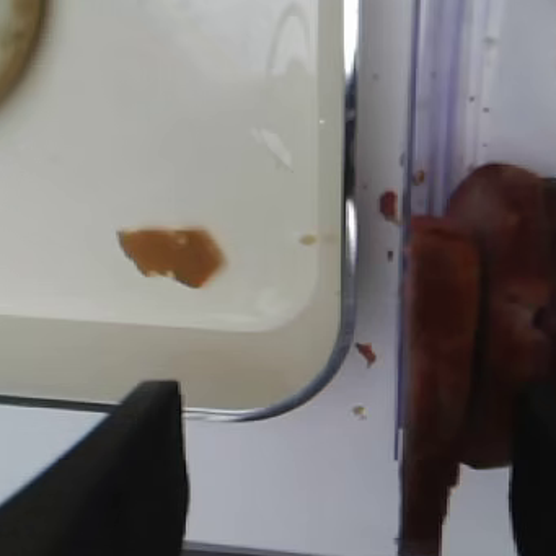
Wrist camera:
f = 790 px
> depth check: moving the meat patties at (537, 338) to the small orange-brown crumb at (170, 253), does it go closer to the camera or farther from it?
Farther
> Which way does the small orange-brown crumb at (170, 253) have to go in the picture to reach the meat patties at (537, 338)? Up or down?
Down
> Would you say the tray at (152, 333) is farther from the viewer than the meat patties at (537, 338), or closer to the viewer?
Farther
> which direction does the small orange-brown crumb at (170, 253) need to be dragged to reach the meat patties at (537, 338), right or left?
Right
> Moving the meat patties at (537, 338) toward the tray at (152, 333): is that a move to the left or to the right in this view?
Left
